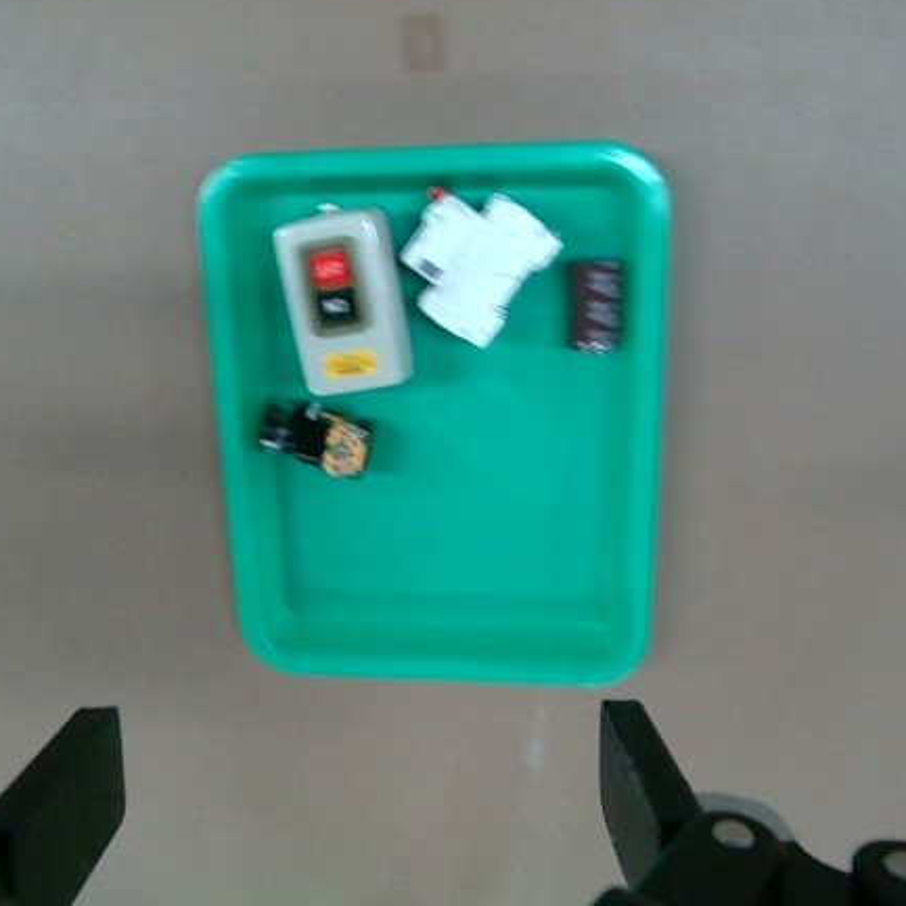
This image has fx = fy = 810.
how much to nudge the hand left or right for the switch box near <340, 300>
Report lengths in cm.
Left 3.2 centimetres

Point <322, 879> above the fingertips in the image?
No

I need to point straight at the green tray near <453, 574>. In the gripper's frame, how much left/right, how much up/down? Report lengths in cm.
Right 3.4 centimetres, down 7.7 centimetres

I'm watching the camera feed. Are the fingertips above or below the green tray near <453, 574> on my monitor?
Below

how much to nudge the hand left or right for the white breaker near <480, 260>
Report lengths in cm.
Right 4.4 centimetres

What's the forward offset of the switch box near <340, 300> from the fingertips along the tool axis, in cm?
28.7 centimetres

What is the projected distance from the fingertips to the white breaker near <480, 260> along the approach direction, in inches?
11.4 inches

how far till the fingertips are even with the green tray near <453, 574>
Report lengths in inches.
14.4 inches

